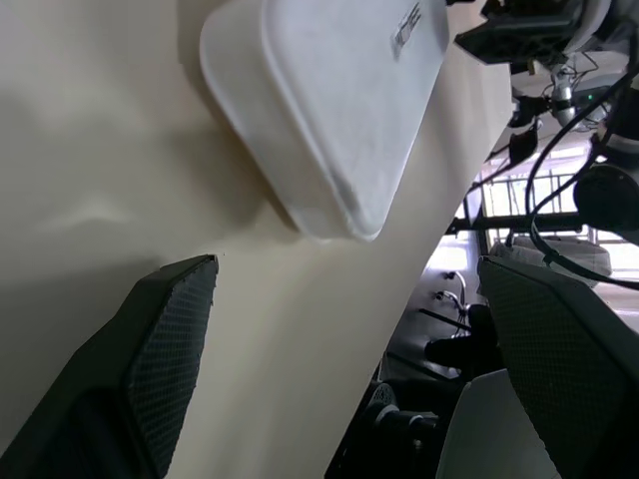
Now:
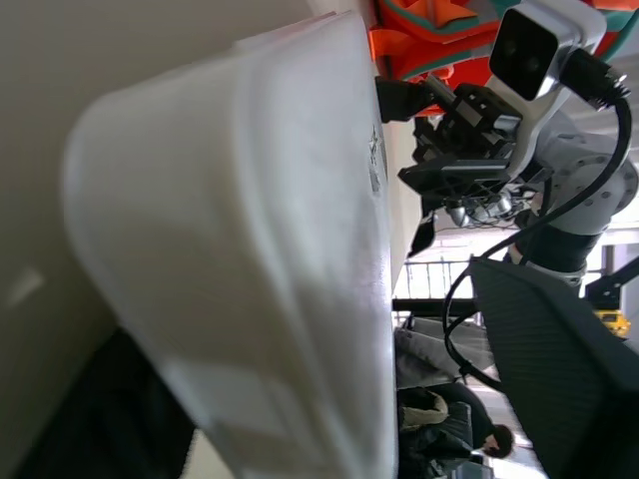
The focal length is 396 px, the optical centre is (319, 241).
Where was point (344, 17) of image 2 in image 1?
out of view
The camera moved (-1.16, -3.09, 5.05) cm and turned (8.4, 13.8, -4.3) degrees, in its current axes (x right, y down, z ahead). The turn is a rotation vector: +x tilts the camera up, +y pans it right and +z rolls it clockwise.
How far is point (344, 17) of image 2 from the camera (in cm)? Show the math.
In image 1: out of view, so can't triangulate
Depth ≈ 12.8 cm
